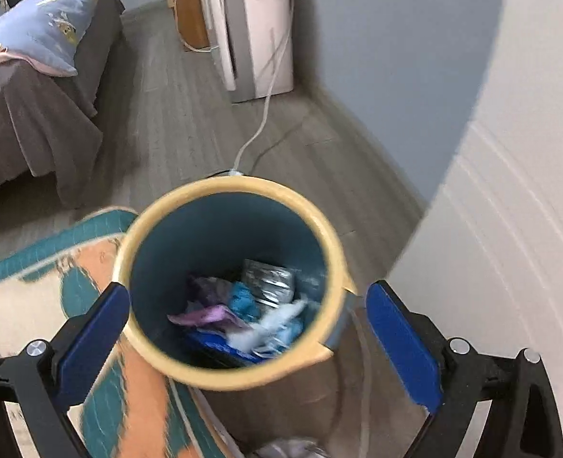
Depth of the yellow-rimmed bin near (233, 376) from the viewer? -> about 0.244 m
Distance of the trash near (247, 318) from the lens? -> about 0.439 m
Order the point at (283, 193) and the point at (40, 347) by distance to the camera: which is closest? -> the point at (40, 347)
does the point at (341, 303) sit closer to the lens than the point at (61, 170) does
Reply YES or NO. -> YES
Depth reading at the point at (65, 299)? -> about 0.309 m
What distance is there between the point at (283, 193) and the trash near (247, 318)? -> about 0.203 m
Could you estimate how far the point at (173, 209) is from the camera? -> about 0.361 m
